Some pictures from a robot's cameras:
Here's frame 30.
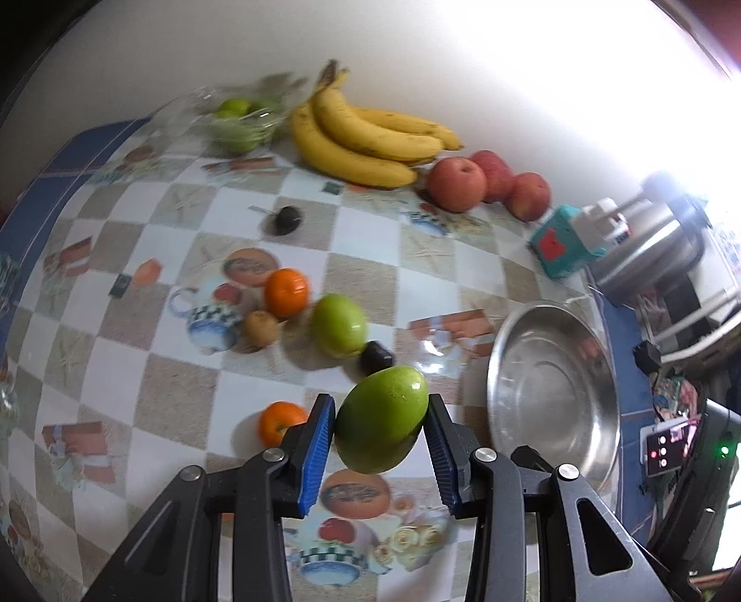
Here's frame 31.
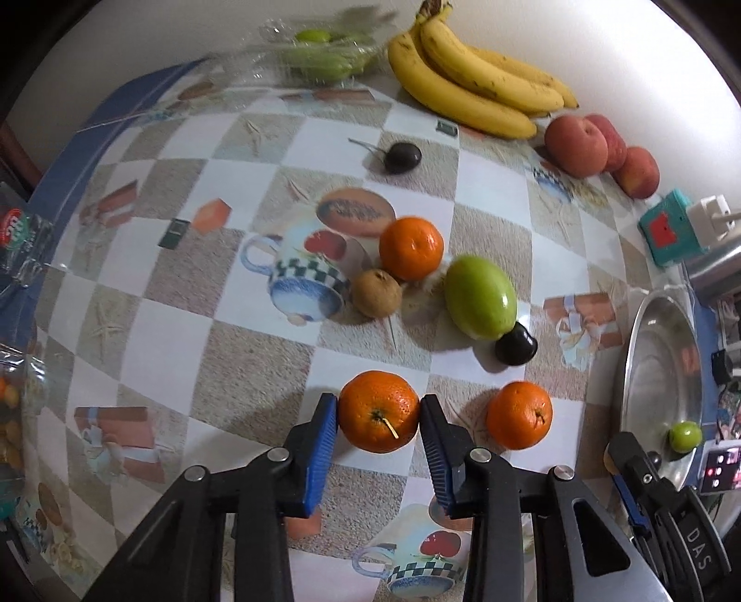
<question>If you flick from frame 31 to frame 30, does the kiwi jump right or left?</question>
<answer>left</answer>
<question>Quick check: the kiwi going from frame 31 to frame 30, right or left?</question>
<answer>left</answer>
